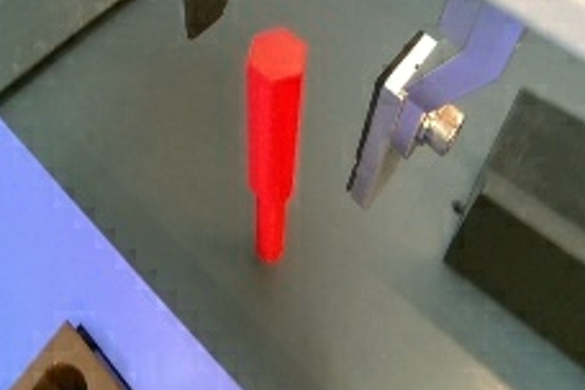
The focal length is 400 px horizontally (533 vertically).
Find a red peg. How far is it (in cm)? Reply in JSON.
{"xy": [275, 60], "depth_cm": 14.0}
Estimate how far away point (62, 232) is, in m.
0.161
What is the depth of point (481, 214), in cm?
18.4
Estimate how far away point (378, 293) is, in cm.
20.6
